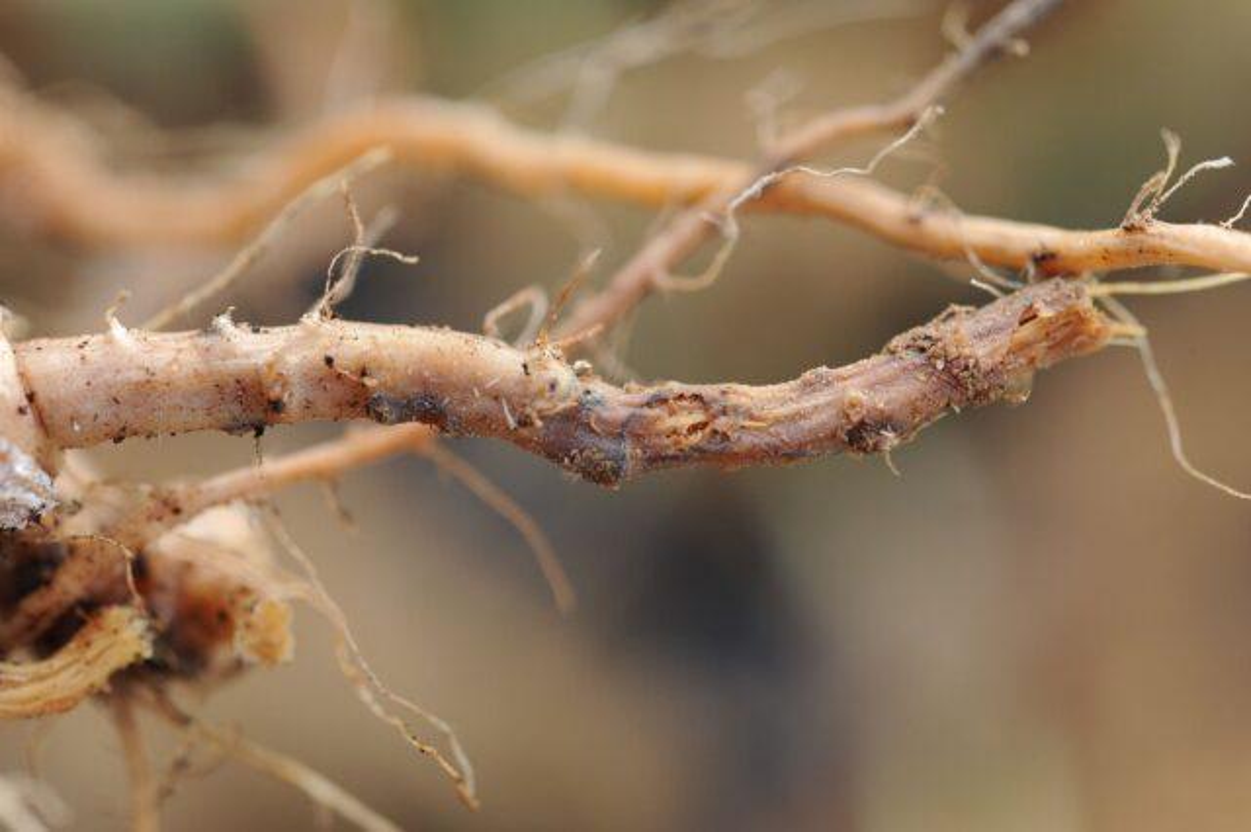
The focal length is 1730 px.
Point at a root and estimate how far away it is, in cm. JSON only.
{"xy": [550, 391], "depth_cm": 7.5}
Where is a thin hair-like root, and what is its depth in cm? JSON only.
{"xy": [370, 676], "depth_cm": 8.0}
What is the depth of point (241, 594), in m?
0.087
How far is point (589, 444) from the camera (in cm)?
7.5
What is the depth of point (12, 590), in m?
0.084
